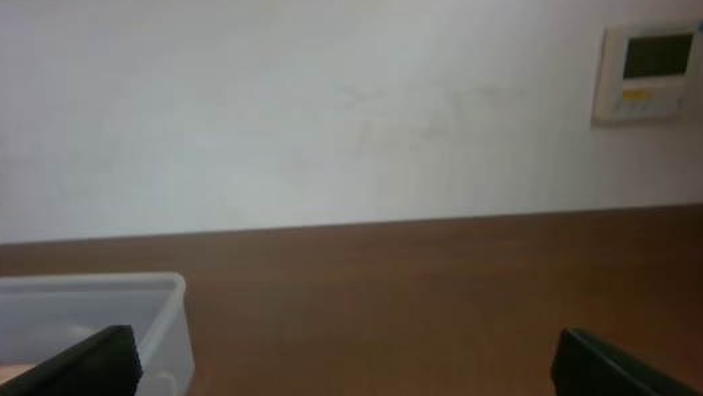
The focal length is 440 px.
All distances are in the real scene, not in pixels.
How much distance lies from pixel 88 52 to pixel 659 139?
2.662 ft

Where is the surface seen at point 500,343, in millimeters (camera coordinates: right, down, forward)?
(143, 140, 423)

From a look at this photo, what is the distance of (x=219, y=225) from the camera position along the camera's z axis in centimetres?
68.9

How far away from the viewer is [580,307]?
465mm

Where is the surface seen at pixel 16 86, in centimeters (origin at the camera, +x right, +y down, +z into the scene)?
(-48.2, -16.1, 60.3)

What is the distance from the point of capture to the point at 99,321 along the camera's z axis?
0.409 metres

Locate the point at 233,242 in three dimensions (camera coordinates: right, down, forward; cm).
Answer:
(-17.8, 6.7, 64.8)

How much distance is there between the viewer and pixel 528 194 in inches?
25.93

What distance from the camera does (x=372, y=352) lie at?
425mm

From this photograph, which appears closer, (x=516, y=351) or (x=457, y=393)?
(x=457, y=393)

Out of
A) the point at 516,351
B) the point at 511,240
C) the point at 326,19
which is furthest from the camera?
the point at 511,240

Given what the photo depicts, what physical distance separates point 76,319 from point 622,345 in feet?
1.695

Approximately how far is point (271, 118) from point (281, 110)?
0.061 ft

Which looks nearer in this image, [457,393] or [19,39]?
[457,393]

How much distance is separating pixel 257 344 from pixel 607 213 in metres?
0.535

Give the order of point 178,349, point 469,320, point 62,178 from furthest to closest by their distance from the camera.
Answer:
point 62,178 → point 469,320 → point 178,349

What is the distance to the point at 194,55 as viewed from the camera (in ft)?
1.909

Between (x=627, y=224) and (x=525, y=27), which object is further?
(x=627, y=224)

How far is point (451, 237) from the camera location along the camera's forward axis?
0.620 meters

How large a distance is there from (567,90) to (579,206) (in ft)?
0.601

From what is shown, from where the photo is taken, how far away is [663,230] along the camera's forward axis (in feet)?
1.954

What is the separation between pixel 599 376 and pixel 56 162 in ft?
2.505

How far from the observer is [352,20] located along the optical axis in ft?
1.834
